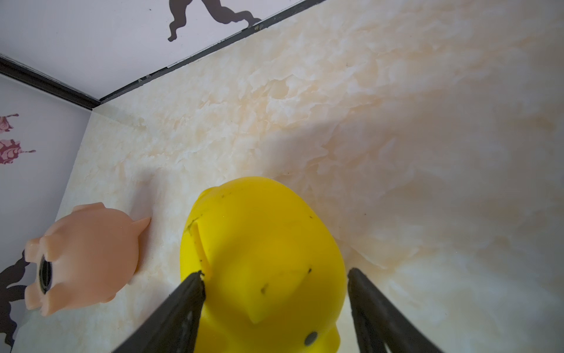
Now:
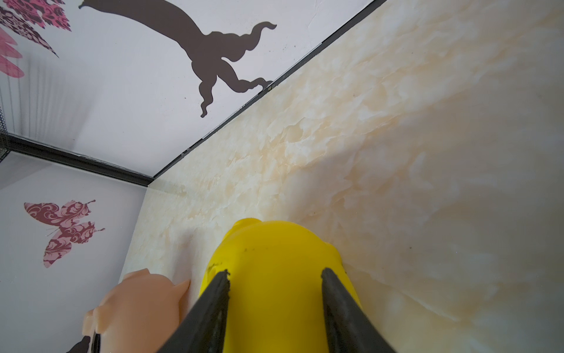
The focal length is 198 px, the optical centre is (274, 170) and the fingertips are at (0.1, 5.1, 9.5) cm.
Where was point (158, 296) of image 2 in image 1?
[115, 230]
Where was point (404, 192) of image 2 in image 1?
[371, 169]
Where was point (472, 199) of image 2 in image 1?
[421, 184]
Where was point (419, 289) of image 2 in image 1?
[364, 245]
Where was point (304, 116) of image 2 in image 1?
[293, 73]
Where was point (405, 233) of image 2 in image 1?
[363, 202]
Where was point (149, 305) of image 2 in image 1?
[107, 239]
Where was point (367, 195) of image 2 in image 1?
[339, 166]
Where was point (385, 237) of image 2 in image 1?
[347, 203]
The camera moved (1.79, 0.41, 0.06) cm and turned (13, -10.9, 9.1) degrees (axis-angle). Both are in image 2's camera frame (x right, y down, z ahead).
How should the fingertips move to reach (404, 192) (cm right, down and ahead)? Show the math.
Match in image 1: (371, 169)
Lens distortion: small
Without the rotation = (371, 169) rotated by (-13, 10.9, -9.1) degrees = (428, 196)
Parallax in x = 428 − 404 = 24 px
Pixels from centre = 428 − 274 = 154 px
Depth = (focal length × move right − pixels from centre × move ahead) / parallax = (198 × 1.79 − 154 × 0.06) / 24 = (354.42 − 9.24) / 24 = 345.18 / 24 = 14.4 cm
Right of the camera = (x − centre x) × depth / focal length = (404 − 274) × 14.4 / 198 = 9.5 cm
Down from the camera = (y − centre y) × depth / focal length = (192 − 170) × 14.4 / 198 = 1.6 cm
Offset = (right, down, depth) − fingertips = (9.5, 1.6, 14.4) − (0.1, 5.1, 9.5) = (9.4, -3.5, 4.9) cm
Would the fingertips close on that exact spot? no
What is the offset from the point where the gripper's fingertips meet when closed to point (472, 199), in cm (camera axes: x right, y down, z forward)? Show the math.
Match in image 1: (421, 184)
Lens distortion: small
Without the rotation = (421, 184) rotated by (-13, 10.9, -9.1) degrees = (501, 205)
Parallax in x = 501 − 472 = 29 px
Pixels from centre = 501 − 274 = 227 px
Depth = (focal length × move right − pixels from centre × move ahead) / parallax = (198 × 1.79 − 227 × 0.06) / 29 = (354.42 − 13.62) / 29 = 340.8 / 29 = 11.8 cm
Right of the camera ≈ 11.9 cm
Down from the camera ≈ 1.6 cm
Offset = (right, down, depth) − fingertips = (11.9, 1.6, 11.8) − (0.1, 5.1, 9.5) = (11.8, -3.5, 2.3) cm
Would the fingertips close on that exact spot? no
